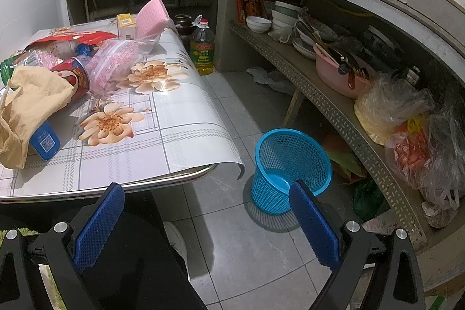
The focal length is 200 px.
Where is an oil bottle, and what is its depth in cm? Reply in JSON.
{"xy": [202, 48], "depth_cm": 113.8}
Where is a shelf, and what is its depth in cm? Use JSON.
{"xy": [323, 81], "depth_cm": 59.6}
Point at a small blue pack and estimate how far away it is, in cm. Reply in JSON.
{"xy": [44, 141], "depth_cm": 17.8}
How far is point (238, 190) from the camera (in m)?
0.71
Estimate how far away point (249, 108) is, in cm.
104.2
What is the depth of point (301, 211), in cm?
9.1
